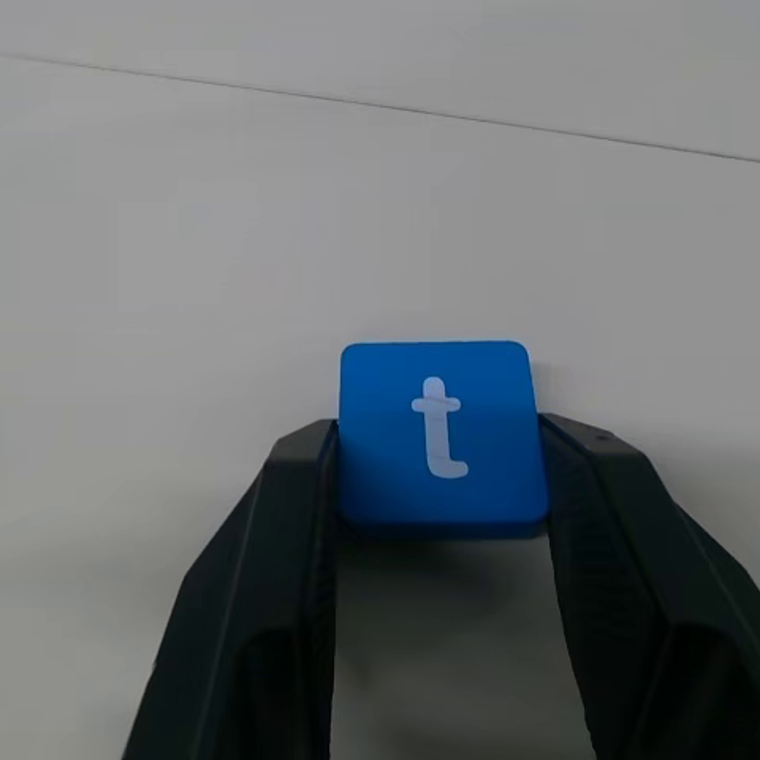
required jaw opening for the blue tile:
1.2 inches.
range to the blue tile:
3.7 inches.
